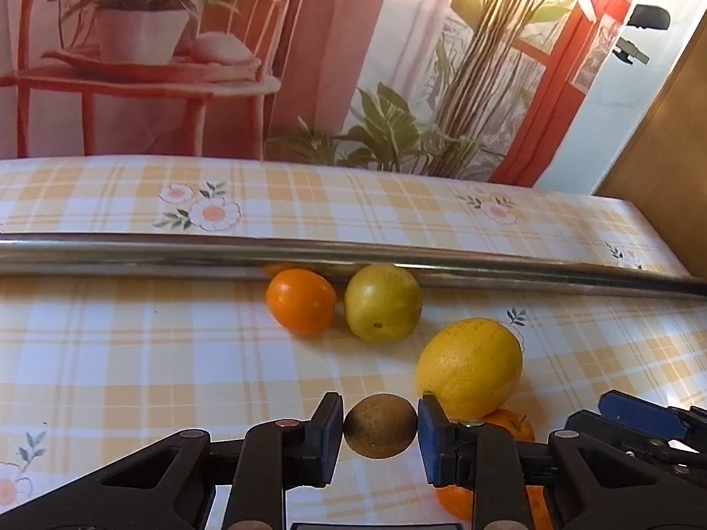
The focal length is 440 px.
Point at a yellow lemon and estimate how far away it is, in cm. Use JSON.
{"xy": [471, 365], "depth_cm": 21.6}
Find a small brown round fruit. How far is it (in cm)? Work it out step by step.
Position in the image: (380, 425)
Edges: (380, 393), (380, 458)
Apparent size = 458 − 393 = 65 px
True size ≈ 2.1 cm
Distance from the camera = focal length × true size ÷ apparent size = 440 × 2.1 ÷ 65 = 14.2 cm
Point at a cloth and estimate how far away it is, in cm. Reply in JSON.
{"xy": [44, 380], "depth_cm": 17.8}
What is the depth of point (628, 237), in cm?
48.8
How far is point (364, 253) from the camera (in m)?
0.270
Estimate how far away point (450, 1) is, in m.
0.504
